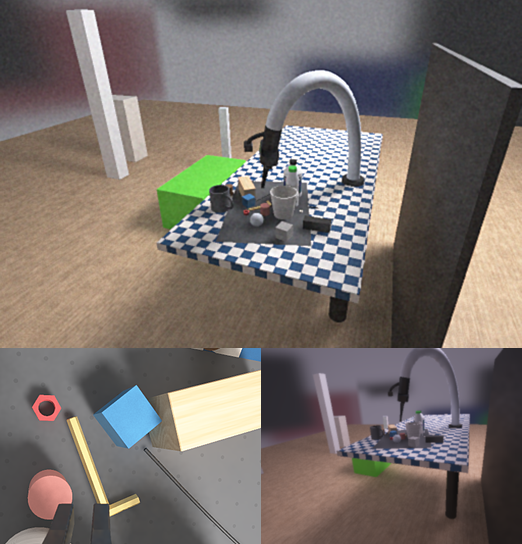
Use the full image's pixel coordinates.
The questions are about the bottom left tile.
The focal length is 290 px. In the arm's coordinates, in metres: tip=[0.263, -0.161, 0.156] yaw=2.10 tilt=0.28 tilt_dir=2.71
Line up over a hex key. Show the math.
Hex key: pixel (93, 471)
Going straight down, the gripper lands at: (68, 486)
Gap right in the picture ≈ 0.022 m
Gap up in the picture ≈ 0.007 m
Picture right, in the arm's axes = (cos(yaw), sin(yaw)) = (cos(2.10), sin(2.10)) = (-0.505, 0.863)
Picture up, in the arm's axes = (-sin(yaw), cos(yaw)) = (-0.863, -0.505)
Move = gap right * picture right + gap up * picture up = 0.022 * (-0.505, 0.863) + 0.007 * (-0.863, -0.505) = (-0.017, 0.015) m
Goal = tip + move = (0.263, -0.161) + (-0.017, 0.015) = (0.246, -0.146) m
Distance to move = sqrt((-0.017)^2 + 0.015^2) = 0.023 m
Already lined up (within 0.02 m)? 0.023 >= 0.02, so no
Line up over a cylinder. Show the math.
Cylinder: pixel (48, 493)
Going straight down, the gripper lands at: (68, 486)
Gap right in the picture ≈ -0.014 m
Gap up in the picture ≈ -0.004 m
Picture right, in the arm's axes = (cos(yaw), sin(yaw)) = (cos(2.10), sin(2.10)) = (-0.505, 0.863)
Picture up, in the arm's axes = (-sin(yaw), cos(yaw)) = (-0.863, -0.505)
Move = gap right * picture right + gap up * picture up = -0.014 * (-0.505, 0.863) + (-0.004) * (-0.863, -0.505) = (0.011, -0.010) m
Goal = tip + move = (0.263, -0.161) + (0.011, -0.010) = (0.274, -0.171) m
Distance to move = sqrt(0.011^2 + (-0.010)^2) = 0.015 m
Already lined up (within 0.02 m)? 0.015 < 0.02, so yes
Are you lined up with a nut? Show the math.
Nut: pixel (52, 401)
Going straight down, the gripper lands at: (68, 486)
Gap right in the picture ≈ -0.008 m
Gap up in the picture ≈ 0.063 m
Picture right, in the arm's axes = (cos(yaw), sin(yaw)) = (cos(2.10), sin(2.10)) = (-0.505, 0.863)
Picture up, in the arm's axes = (-sin(yaw), cos(yaw)) = (-0.863, -0.505)
Move = gap right * picture right + gap up * picture up = -0.008 * (-0.505, 0.863) + 0.063 * (-0.863, -0.505) = (-0.050, -0.039) m
Goal = tip + move = (0.263, -0.161) + (-0.050, -0.039) = (0.213, -0.200) m
Distance to move = sqrt((-0.050)^2 + (-0.039)^2) = 0.063 m
Lined up (within 0.02 m)? 0.063 >= 0.02, so no
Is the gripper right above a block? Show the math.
Block: pixel (219, 409)
Going straight down, the gripper lands at: (68, 486)
Gap right in the picture ≈ 0.107 m
Gap up in the picture ≈ 0.054 m
Picture right, in the arm's axes = (cos(yaw), sin(yaw)) = (cos(2.10), sin(2.10)) = (-0.505, 0.863)
Picture up, in the arm's axes = (-sin(yaw), cos(yaw)) = (-0.863, -0.505)
Move = gap right * picture right + gap up * picture up = 0.107 * (-0.505, 0.863) + 0.054 * (-0.863, -0.505) = (-0.101, 0.065) m
Goal = tip + move = (0.263, -0.161) + (-0.101, 0.065) = (0.162, -0.096) m
Distance to move = sqrt((-0.101)^2 + 0.065^2) = 0.120 m
Lined up (within 0.02 m)? 0.120 >= 0.02, so no
